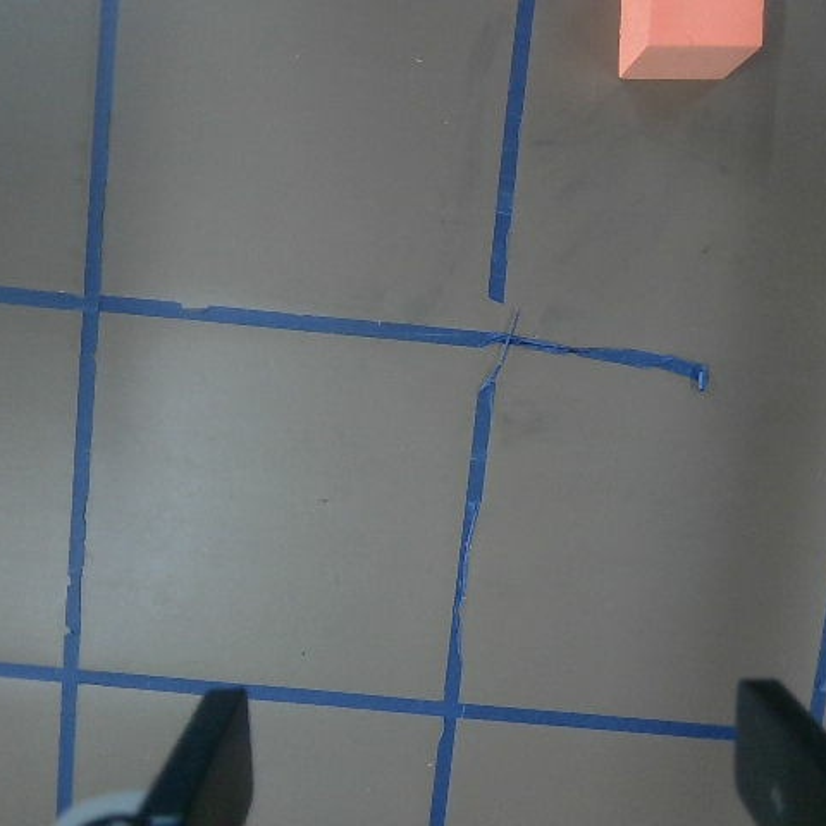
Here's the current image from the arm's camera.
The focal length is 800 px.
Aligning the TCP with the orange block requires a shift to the right.
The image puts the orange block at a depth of 16.3 inches.
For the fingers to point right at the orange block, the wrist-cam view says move up.
